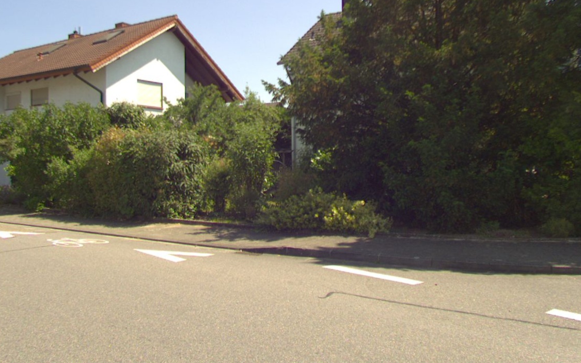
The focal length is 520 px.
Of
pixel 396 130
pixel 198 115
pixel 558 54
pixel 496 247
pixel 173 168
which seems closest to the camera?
pixel 496 247

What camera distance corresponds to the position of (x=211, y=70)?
89.5 ft

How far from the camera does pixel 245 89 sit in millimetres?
27107

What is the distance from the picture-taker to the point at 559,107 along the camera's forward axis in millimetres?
10495

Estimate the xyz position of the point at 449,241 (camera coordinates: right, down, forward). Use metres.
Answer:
(2.78, 1.01, 9.46)

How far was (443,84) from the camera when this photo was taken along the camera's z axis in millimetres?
10397

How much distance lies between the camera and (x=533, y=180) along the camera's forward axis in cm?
1046

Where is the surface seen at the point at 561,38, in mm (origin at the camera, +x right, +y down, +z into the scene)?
(4747, -2455, 9400)

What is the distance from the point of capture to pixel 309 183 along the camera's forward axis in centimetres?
1120

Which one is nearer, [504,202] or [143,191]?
[504,202]

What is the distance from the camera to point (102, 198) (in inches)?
524

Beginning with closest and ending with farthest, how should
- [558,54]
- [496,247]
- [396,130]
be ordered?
1. [496,247]
2. [558,54]
3. [396,130]

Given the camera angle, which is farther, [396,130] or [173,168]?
[173,168]

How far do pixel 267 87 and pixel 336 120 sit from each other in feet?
6.62

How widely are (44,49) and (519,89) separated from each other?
27.3 metres

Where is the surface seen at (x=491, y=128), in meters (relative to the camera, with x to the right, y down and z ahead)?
(4.26, -1.11, 11.36)

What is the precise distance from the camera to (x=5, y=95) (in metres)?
25.5

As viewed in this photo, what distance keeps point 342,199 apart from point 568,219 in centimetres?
423

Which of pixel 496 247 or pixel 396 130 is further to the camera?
pixel 396 130

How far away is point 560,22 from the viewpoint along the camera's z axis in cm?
988

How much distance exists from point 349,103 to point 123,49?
1378 cm

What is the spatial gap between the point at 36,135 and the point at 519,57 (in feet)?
43.5

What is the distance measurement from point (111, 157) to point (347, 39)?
712 centimetres
